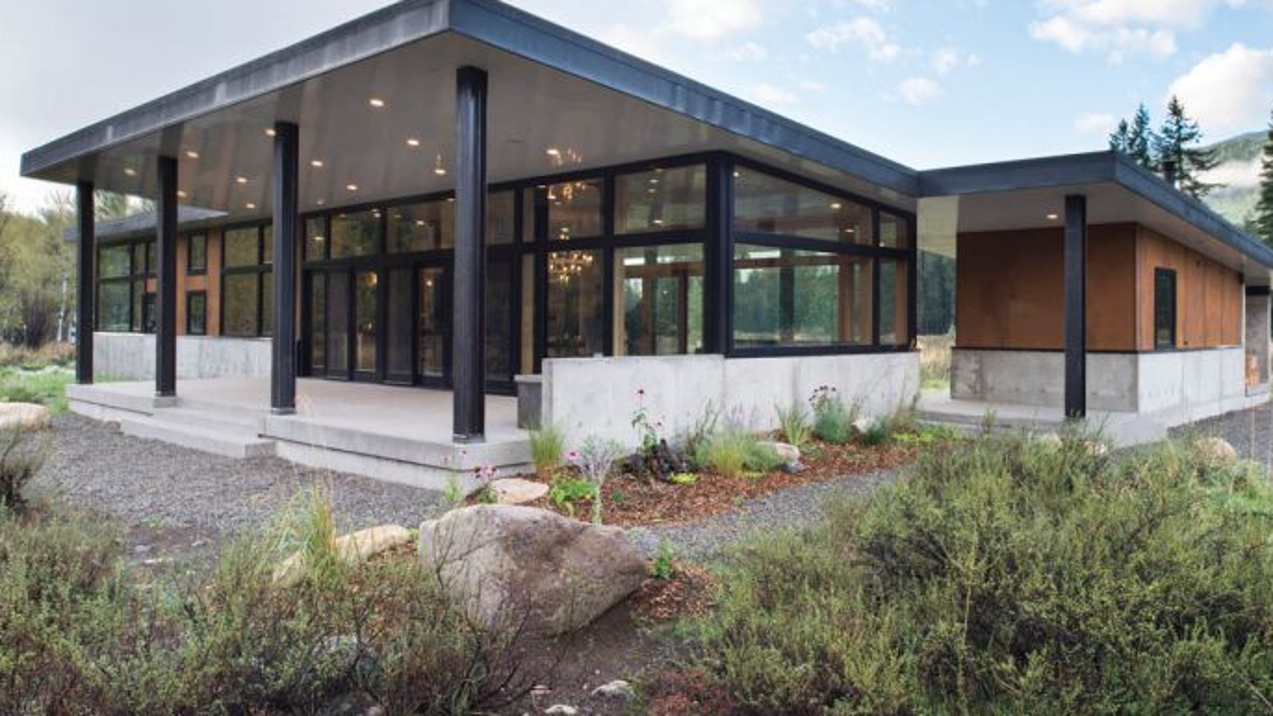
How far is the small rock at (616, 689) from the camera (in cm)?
295.9
